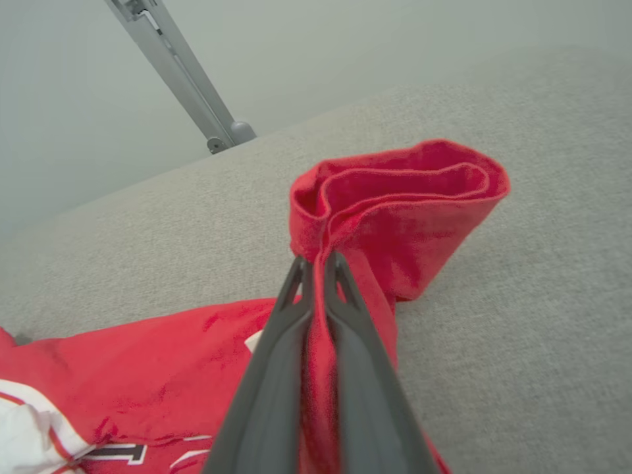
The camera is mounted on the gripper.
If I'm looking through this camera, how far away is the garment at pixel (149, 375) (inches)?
I'd estimate 7.4 in.
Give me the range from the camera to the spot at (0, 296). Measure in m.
The camera is 0.335 m from the spot at (0, 296).
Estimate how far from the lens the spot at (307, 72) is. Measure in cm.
The depth is 59.8 cm.
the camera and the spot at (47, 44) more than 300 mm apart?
Yes
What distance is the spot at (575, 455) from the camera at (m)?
About 0.132 m.
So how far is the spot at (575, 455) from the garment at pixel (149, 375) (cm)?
roughly 21.2 cm
